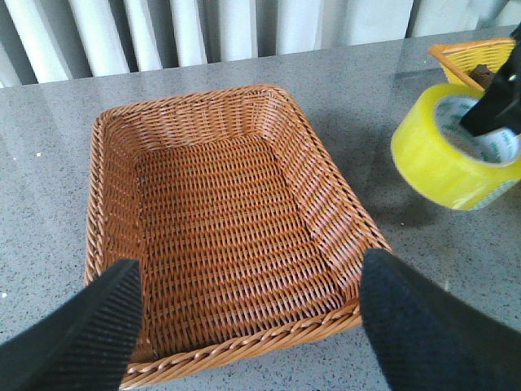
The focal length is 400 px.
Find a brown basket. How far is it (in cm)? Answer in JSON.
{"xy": [217, 187], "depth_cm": 46.2}
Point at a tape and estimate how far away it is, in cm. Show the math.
Position in the image: (461, 171)
Edge pixels: (416, 102), (494, 199)
Size in the image = √((494 - 416)² + (199 - 102)²) = 124 px
Physical size ≈ 9.1 cm
Depth = focal length × physical size / size in the image = 400 × 9.1 / 124 = 29.4 cm
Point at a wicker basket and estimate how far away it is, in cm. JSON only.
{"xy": [458, 59], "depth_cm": 61.5}
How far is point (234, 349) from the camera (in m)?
0.270
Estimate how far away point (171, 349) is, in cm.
32.4
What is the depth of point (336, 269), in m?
0.373
